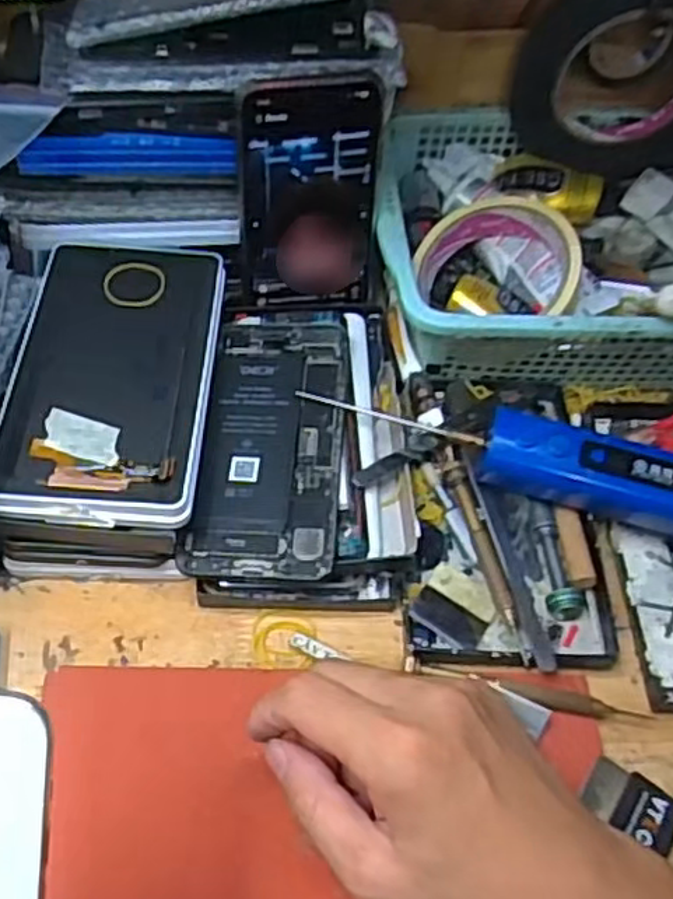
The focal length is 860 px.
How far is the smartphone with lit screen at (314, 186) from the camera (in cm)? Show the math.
Opposite edges: (311, 80), (311, 304)
Actual size ≈ 12.3 cm
Size in pixels = 304 - 80 = 224 px
Depth = focal length · actual size / size in pixels = 860 · 12.3 / 224 = 47.2 cm
